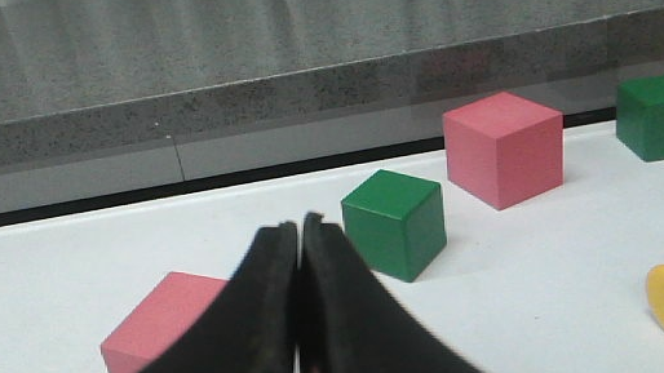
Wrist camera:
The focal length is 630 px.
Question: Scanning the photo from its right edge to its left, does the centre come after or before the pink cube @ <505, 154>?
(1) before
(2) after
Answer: 2

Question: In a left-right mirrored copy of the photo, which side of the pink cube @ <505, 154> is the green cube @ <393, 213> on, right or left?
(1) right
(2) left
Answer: 1

